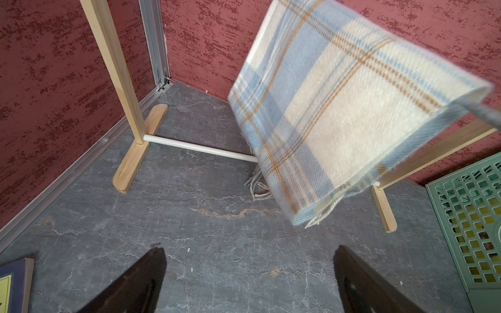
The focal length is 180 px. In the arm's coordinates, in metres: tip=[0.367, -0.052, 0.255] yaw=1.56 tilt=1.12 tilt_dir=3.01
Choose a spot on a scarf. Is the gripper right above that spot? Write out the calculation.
Scarf: at (339, 114)
Where the gripper would land: (212, 281)
Error right in the image ≈ 0.089 m
Error up in the image ≈ 0.116 m
Image right, in the arm's axes = (cos(yaw), sin(yaw)) = (cos(1.56), sin(1.56)) = (0.011, 1.000)
Image up, in the arm's axes = (-sin(yaw), cos(yaw)) = (-1.000, 0.011)
Move = error right × image right + error up × image up = 0.089 × (0.011, 1.000) + 0.116 × (-1.000, 0.011) = (-0.115, 0.090) m
Target = tip + move = (0.367, -0.052) + (-0.115, 0.090) = (0.252, 0.038) m
Length of the move = √((-0.115)² + 0.090²) = 0.146 m
Lined up (within 0.02 m)? 0.146 ≥ 0.02, so no
